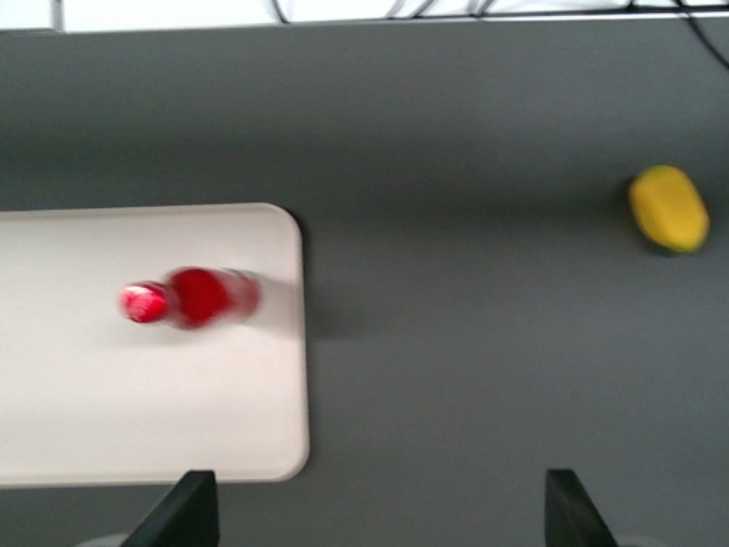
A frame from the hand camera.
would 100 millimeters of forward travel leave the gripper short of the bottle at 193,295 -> yes
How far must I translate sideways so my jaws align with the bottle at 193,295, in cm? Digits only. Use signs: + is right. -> -15.1
